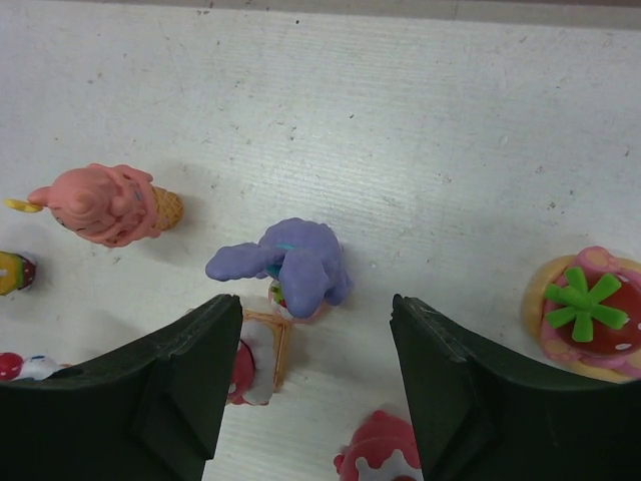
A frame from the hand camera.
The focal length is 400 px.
Which side of the gripper, right or left, faces toward the pink figurine at (112, 205) in the camera image? Left.
Turn the picture upside down. Is the little cake at (582, 301) now to the right or left of the pink figurine at (112, 205)? Left.
Would a small pan to the right move the little cake at (582, 301) closer to the edge of the picture? No.
After a quarter turn clockwise of the image, which of the little cake at (582, 301) or the pink figurine at (112, 205) lies closer to the right edge? The pink figurine.
